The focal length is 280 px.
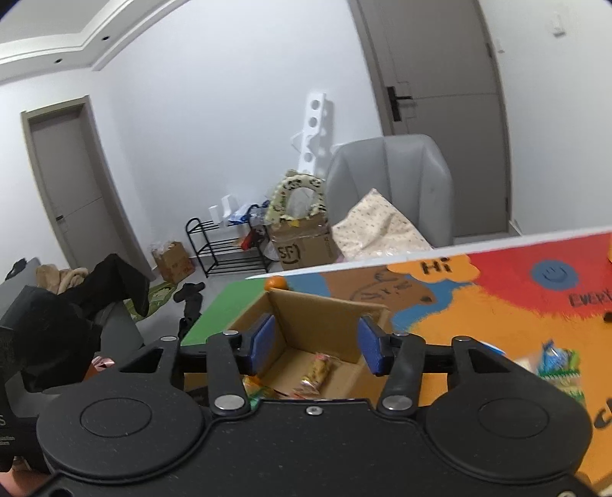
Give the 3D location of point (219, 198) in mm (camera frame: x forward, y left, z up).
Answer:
(2186, 762, 431)

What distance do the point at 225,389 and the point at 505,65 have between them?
1.998 meters

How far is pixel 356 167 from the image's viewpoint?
103.3 cm

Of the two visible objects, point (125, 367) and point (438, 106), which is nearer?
point (125, 367)

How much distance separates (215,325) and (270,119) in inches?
67.02

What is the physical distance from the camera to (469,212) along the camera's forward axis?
6.003ft

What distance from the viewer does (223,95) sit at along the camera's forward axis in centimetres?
177.6

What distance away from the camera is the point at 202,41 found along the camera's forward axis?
1578 millimetres

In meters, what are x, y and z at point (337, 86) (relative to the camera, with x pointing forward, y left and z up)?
(1.627, -0.150, 1.072)

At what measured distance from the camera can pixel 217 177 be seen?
2101 mm

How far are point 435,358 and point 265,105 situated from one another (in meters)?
2.019

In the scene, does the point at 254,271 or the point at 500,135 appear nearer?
the point at 500,135

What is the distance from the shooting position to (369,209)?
100.6 cm

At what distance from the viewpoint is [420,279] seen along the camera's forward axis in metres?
0.456

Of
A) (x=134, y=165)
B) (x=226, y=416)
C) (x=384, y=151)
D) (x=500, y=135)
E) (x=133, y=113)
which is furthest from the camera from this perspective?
(x=134, y=165)

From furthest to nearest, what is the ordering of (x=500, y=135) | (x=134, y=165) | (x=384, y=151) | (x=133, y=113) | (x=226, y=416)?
(x=134, y=165) > (x=133, y=113) > (x=500, y=135) > (x=384, y=151) > (x=226, y=416)

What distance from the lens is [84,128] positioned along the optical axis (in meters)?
1.894

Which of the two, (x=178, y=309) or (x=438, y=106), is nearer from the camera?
(x=438, y=106)

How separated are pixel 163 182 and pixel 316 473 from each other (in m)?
2.638

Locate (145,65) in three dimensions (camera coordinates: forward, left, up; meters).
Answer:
(1.706, 1.422, 1.577)

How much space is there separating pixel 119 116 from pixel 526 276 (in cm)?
298.5

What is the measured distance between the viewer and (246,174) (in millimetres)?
2046

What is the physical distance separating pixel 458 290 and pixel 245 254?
6.695 feet
